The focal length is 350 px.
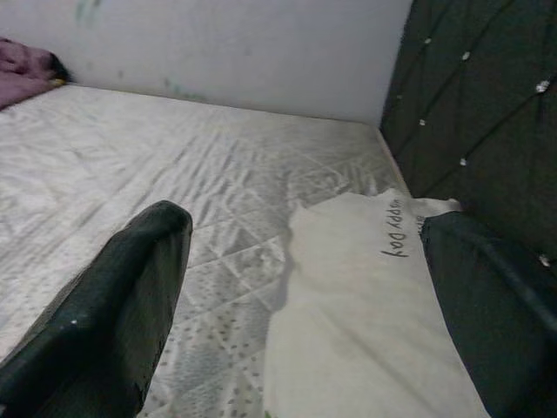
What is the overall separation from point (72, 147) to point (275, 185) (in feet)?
1.864

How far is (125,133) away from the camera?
1079 mm

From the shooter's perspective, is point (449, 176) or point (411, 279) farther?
point (449, 176)

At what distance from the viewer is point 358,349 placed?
351 millimetres

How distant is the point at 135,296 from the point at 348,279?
397 mm

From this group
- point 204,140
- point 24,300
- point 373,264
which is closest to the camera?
point 373,264

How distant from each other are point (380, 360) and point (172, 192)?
627 millimetres

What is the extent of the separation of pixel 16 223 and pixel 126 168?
279mm

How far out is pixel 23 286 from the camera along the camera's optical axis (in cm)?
56.0

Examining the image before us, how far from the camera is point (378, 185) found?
0.964 meters

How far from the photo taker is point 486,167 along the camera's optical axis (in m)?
0.613

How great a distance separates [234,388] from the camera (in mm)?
462

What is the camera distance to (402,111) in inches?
43.16

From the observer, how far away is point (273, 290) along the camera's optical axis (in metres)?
0.614

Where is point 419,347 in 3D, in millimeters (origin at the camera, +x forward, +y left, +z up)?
(342, -136, -138)

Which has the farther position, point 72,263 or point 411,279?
point 72,263

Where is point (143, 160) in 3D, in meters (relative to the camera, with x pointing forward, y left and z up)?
(0.945, 0.361, 0.118)

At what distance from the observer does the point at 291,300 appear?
454 millimetres

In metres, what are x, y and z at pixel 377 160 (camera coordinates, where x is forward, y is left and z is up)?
(1.095, -0.305, 0.137)

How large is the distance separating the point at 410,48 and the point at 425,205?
0.727 meters

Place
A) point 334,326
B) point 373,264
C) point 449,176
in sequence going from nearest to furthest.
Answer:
point 334,326, point 373,264, point 449,176

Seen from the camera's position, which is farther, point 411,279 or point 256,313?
point 256,313

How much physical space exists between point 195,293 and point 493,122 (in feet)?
1.916
